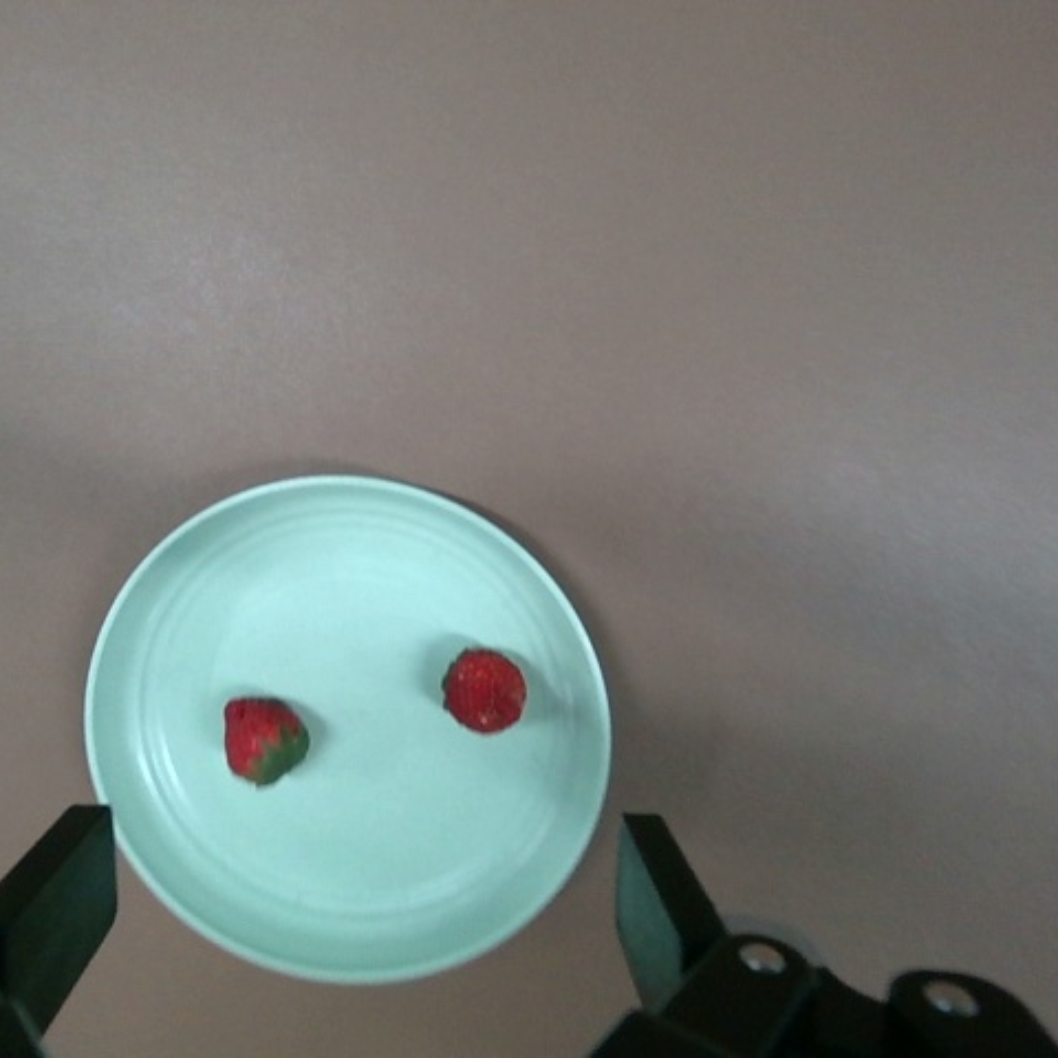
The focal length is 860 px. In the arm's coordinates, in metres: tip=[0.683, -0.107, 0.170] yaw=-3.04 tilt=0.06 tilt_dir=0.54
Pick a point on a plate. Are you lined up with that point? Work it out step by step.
Plate: pixel (371, 882)
Where the gripper would land: (420, 646)
Gap right in the picture ~ -0.022 m
Gap up in the picture ~ -0.099 m
Picture right, in the arm's axes = (cos(yaw), sin(yaw)) = (cos(-3.04), sin(-3.04)) = (-0.995, -0.101)
Picture up, in the arm's axes = (-sin(yaw), cos(yaw)) = (0.101, -0.995)
Move = gap right * picture right + gap up * picture up = -0.022 * (-0.995, -0.101) + (-0.099) * (0.101, -0.995) = (0.012, 0.101) m
Target = tip + move = (0.683, -0.107) + (0.012, 0.101) = (0.695, -0.006) m
Distance to move = sqrt(0.012**2 + 0.101**2) = 0.102 m
Lined up (within 0.02 m)? 0.102 >= 0.02, so no
